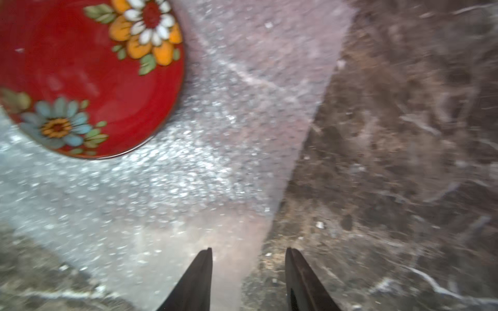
From the hand's current position, the plate at x=81, y=75 is to the left.
Along where the gripper points, the separation between its tips and the plate at x=81, y=75 is 11 centimeters.
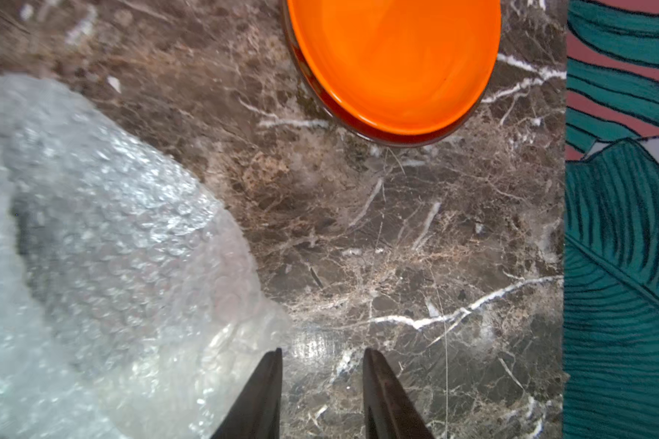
From the hand's current position, the orange plate at x=392, y=59 is to the right.
Along where the gripper points, the separation between its tips and the orange plate at x=392, y=59 is 14 centimeters.
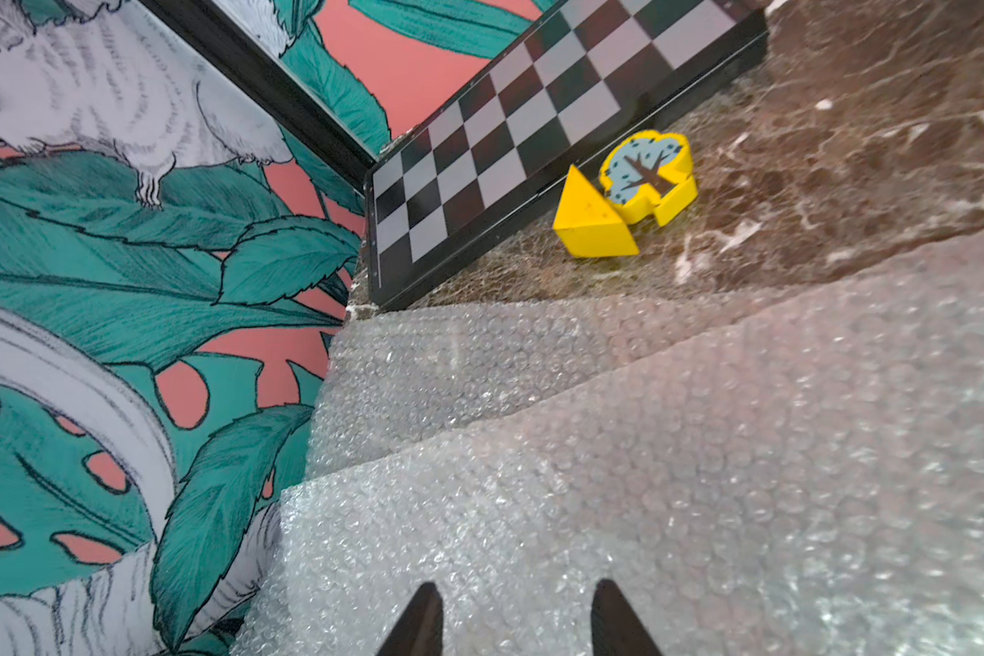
From the hand's current position, the bubble wrap at x=702, y=519 is to the right.
Along where the gripper points, the separation between its tips and the bubble wrap at x=702, y=519 is 6 centimeters.
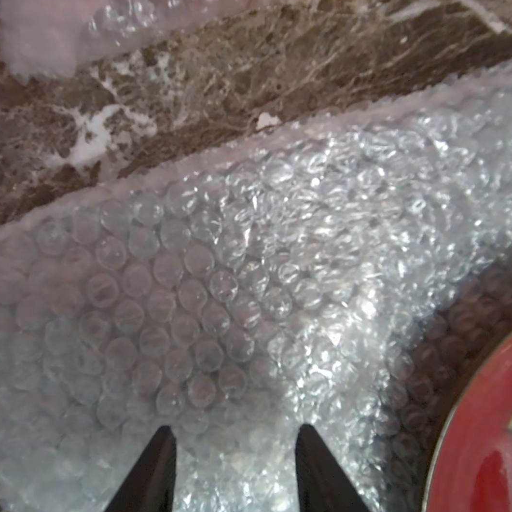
From the hand's current position, the red plate at x=505, y=454 is to the right.
